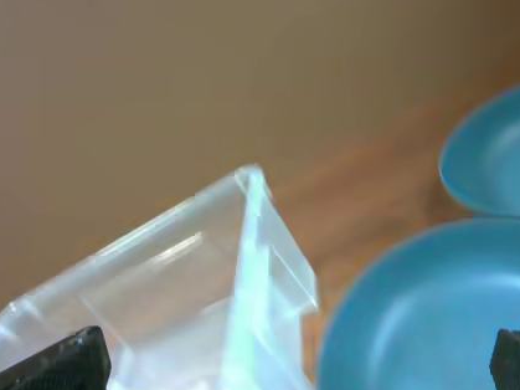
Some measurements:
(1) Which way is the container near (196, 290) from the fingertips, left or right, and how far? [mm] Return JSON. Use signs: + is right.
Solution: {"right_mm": -134}
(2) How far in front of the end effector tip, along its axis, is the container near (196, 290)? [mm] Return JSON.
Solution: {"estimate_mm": 307}
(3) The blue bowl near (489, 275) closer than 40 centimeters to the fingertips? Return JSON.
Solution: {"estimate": true}
